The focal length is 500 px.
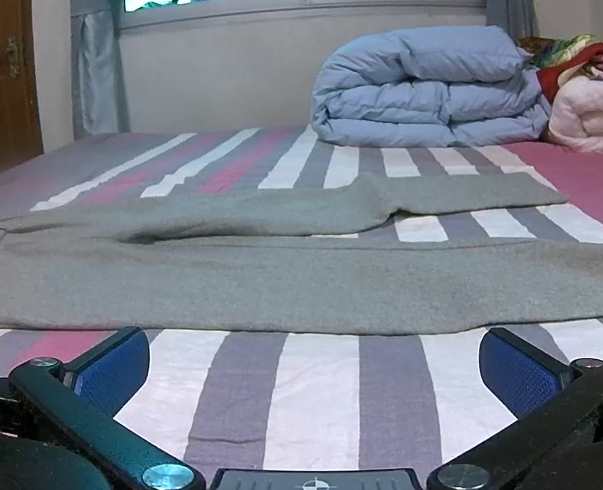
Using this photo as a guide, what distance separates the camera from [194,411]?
303 mm

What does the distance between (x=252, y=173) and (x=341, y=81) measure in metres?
0.348

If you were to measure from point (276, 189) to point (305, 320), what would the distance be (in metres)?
0.395

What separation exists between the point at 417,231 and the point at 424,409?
321mm

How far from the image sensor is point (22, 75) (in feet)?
6.366

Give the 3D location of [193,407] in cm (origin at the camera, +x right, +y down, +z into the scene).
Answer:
(-7.0, 10.5, 30.6)

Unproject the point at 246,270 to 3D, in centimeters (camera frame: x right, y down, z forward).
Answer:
(-5.6, 2.7, 51.2)

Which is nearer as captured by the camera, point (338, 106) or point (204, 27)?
point (338, 106)

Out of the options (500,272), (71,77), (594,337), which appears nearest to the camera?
(594,337)

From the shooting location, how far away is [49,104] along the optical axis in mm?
2010

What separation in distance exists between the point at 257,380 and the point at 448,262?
9.80 inches

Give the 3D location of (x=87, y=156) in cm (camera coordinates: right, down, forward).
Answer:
(-58.2, -23.2, 125.8)

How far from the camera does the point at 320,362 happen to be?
34.9 centimetres

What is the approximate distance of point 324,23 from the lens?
6.160ft

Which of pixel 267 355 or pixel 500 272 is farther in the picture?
pixel 500 272

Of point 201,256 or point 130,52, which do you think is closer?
point 201,256

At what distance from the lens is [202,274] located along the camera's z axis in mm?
501

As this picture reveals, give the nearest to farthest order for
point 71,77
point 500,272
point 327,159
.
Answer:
point 500,272
point 327,159
point 71,77

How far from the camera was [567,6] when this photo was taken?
175.1 cm

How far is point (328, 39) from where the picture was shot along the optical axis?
1.894 m

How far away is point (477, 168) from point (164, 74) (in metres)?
1.536

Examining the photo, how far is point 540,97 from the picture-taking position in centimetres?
103.2

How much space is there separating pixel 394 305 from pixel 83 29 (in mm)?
1890
